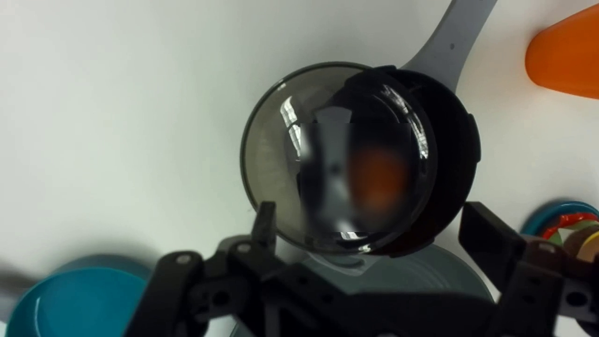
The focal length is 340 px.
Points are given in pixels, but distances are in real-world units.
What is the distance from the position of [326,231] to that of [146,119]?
156 mm

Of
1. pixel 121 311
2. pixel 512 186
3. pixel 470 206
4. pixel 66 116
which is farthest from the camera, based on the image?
pixel 512 186

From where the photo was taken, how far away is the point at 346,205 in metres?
0.19

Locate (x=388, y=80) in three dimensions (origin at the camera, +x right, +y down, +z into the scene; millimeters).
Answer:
(46, -47, 179)

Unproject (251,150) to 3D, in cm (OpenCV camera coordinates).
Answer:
(-2.9, -1.1, 20.1)

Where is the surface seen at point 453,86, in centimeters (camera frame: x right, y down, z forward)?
(9.3, -5.1, 20.9)

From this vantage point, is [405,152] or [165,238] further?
[165,238]

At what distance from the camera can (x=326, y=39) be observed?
26.3 cm

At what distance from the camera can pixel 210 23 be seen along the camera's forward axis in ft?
0.81

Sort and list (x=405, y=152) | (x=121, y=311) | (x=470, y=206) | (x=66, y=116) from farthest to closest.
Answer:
(x=121, y=311) > (x=66, y=116) > (x=405, y=152) > (x=470, y=206)

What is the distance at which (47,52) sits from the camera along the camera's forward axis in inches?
9.12

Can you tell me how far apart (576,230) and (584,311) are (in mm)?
248

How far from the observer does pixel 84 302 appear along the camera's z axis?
0.26 m

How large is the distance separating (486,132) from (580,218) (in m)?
0.12

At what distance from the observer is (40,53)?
0.758 feet

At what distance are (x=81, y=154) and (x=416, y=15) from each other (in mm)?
274

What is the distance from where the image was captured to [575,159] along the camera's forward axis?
323mm

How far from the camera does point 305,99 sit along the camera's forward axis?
0.624ft

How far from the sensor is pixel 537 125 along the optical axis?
1.015 ft

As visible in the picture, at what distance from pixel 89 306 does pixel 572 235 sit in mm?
410

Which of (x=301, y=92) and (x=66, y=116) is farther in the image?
(x=66, y=116)

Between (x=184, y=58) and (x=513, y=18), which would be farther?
(x=513, y=18)

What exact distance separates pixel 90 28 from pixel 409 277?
1.013ft
